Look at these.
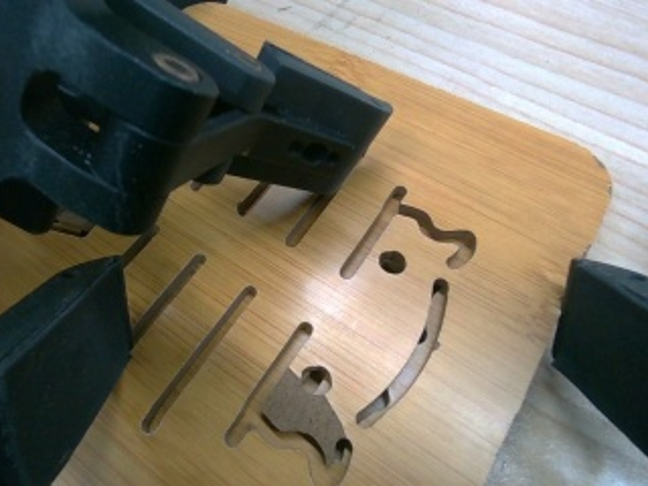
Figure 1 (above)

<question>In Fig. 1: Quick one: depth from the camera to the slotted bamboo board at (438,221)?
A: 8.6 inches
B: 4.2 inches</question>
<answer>B: 4.2 inches</answer>
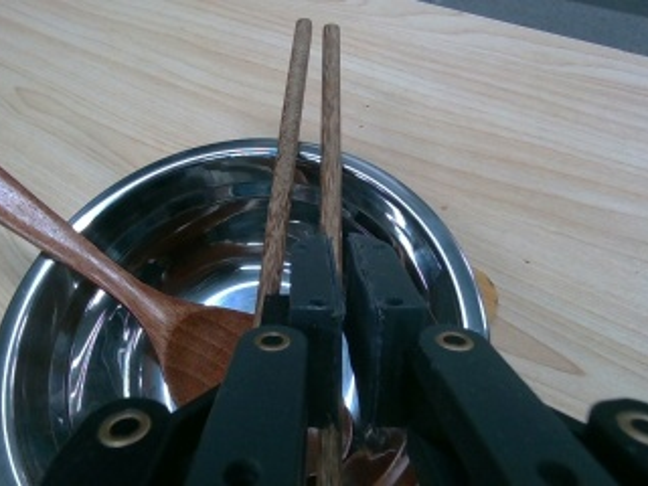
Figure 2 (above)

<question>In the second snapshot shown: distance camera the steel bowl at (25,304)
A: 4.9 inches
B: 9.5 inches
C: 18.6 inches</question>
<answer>A: 4.9 inches</answer>
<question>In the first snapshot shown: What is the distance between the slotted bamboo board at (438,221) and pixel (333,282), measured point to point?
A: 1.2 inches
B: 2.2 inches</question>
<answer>A: 1.2 inches</answer>
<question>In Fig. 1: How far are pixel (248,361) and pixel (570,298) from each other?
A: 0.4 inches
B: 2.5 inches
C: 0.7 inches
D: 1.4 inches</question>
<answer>B: 2.5 inches</answer>
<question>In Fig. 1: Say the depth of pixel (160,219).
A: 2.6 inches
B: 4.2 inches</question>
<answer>B: 4.2 inches</answer>
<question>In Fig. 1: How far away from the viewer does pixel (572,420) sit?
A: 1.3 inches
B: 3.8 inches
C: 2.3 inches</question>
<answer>B: 3.8 inches</answer>
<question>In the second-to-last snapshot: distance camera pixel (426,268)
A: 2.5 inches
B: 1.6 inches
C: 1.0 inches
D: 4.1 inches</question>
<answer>D: 4.1 inches</answer>
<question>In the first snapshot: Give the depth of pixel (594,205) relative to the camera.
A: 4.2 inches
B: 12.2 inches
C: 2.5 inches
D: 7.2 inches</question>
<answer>A: 4.2 inches</answer>
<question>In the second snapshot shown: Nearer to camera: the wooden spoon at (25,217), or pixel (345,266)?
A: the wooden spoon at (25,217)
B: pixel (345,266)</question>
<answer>B: pixel (345,266)</answer>
